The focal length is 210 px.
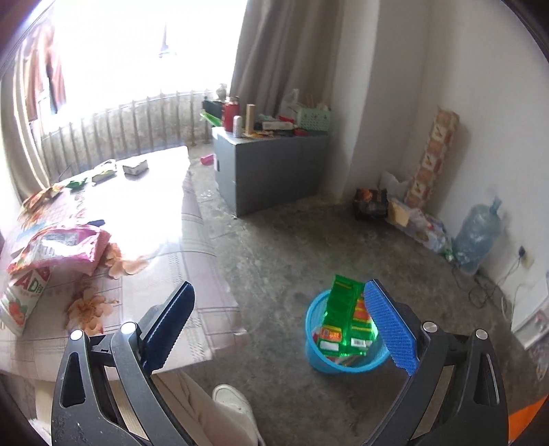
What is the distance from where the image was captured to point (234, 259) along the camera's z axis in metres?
0.880

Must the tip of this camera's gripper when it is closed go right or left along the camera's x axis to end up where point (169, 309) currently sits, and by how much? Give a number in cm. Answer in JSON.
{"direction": "left", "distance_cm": 5.1}

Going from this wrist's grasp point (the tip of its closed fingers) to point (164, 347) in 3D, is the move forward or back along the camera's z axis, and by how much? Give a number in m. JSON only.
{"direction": "back", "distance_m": 0.060}

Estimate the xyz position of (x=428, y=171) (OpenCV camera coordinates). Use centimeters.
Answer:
(91.0, -33.6, 103.5)

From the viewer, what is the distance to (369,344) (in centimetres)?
44.9

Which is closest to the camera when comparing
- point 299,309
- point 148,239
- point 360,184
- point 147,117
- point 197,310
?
point 197,310

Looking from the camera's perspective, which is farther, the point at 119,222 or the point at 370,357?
the point at 370,357

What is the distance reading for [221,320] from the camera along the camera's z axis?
0.223 m

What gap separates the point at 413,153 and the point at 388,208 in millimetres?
575

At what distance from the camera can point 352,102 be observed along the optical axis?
980 millimetres

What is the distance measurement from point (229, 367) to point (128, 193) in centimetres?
57.2

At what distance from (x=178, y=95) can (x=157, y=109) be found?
0.244 metres

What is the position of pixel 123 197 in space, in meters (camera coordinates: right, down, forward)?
(-0.360, -0.064, 0.384)

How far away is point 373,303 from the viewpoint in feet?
0.322

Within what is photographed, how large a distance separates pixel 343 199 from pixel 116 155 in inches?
83.85

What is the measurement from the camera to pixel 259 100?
1056 millimetres

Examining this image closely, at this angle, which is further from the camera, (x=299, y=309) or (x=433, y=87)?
(x=433, y=87)

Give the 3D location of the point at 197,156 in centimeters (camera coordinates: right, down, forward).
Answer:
(-72.7, -60.7, 169.0)

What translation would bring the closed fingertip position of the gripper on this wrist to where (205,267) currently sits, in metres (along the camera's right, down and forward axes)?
(-0.107, 0.022, 0.151)

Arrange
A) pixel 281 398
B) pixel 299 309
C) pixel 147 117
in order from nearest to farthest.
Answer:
1. pixel 281 398
2. pixel 299 309
3. pixel 147 117

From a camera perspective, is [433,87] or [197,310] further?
[433,87]

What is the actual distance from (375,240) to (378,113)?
0.730 metres

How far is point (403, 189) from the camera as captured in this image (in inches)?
48.47

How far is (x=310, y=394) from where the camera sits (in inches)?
19.36

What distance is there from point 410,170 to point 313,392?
1.523 m

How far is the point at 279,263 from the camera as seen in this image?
885mm

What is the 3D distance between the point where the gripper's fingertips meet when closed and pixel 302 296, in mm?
693
